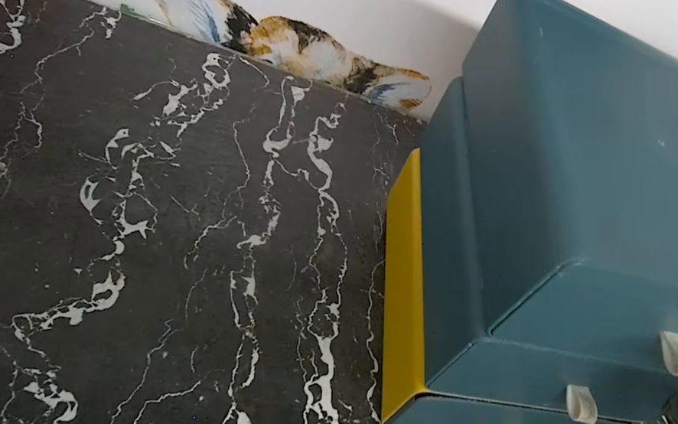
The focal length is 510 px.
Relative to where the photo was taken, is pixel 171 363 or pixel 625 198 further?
pixel 171 363

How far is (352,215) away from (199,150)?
0.443 feet

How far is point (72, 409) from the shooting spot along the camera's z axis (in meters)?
0.327

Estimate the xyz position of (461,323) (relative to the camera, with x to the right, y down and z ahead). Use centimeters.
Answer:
(6.9, 5.9, 27.7)

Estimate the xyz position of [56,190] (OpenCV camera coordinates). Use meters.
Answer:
(-0.190, -0.011, 0.404)

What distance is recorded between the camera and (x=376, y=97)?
0.598 meters

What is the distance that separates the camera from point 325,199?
0.470 meters

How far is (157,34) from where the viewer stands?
1.717 ft

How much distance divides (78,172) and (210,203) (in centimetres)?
8.9

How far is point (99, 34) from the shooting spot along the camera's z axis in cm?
50.1

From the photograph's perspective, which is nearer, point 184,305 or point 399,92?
point 184,305

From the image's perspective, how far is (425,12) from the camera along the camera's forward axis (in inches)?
20.55

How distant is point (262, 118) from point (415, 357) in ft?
0.887

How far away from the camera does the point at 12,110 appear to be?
0.431 m

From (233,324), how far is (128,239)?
0.303ft

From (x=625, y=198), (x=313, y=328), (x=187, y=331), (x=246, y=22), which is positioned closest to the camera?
(x=625, y=198)

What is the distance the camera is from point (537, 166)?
0.792ft

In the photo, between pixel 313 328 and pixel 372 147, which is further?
pixel 372 147

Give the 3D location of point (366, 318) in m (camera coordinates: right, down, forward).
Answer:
(0.025, 0.081, 0.414)

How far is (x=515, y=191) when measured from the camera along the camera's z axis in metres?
0.256

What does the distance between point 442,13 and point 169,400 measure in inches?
15.95

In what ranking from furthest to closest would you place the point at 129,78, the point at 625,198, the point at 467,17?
1. the point at 467,17
2. the point at 129,78
3. the point at 625,198

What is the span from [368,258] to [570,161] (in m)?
0.237
